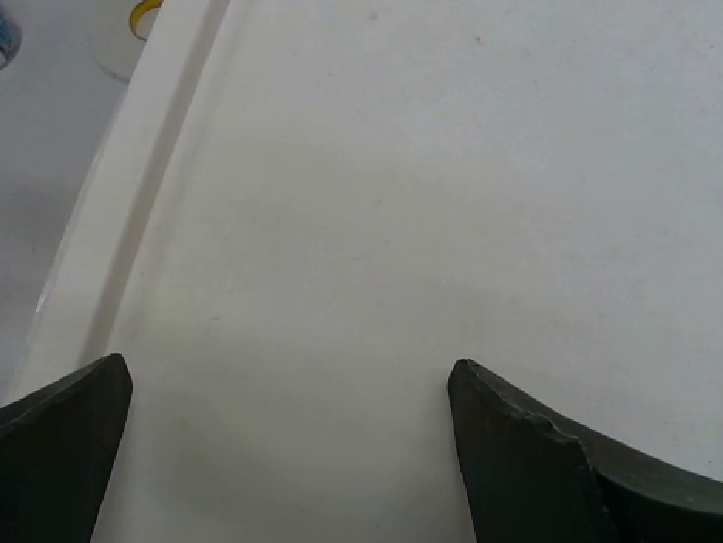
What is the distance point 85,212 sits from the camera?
0.159 m

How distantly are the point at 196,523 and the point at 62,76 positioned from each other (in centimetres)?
42.8

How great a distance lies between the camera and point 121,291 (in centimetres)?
15.6

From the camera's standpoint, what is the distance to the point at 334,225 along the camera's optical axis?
0.168 m

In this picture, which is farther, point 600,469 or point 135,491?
point 135,491

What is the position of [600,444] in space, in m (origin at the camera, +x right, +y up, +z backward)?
(0.037, -0.027, -0.094)

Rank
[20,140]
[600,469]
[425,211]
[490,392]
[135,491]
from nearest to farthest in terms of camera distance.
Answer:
[600,469] < [490,392] < [135,491] < [425,211] < [20,140]

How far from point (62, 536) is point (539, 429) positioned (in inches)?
3.47

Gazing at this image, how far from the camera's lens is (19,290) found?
407mm

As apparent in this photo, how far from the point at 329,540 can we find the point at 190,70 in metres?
0.135

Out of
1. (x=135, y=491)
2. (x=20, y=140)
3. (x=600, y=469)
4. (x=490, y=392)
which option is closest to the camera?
(x=600, y=469)

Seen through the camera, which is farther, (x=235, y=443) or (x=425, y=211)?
(x=425, y=211)

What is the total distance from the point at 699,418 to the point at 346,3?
0.152 meters

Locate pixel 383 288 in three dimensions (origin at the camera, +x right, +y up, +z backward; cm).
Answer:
(0.6, -0.5, -16.4)

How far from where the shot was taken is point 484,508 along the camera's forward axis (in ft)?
0.401

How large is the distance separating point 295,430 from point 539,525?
73 millimetres

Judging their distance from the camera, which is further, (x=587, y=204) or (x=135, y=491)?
(x=587, y=204)

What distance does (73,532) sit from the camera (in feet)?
0.363

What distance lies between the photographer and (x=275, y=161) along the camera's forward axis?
17.2 centimetres

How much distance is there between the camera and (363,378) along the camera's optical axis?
0.157 metres

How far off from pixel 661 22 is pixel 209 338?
161mm

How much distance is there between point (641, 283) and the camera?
0.542ft

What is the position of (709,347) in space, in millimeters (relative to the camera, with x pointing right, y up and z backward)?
(89, -20, -161)
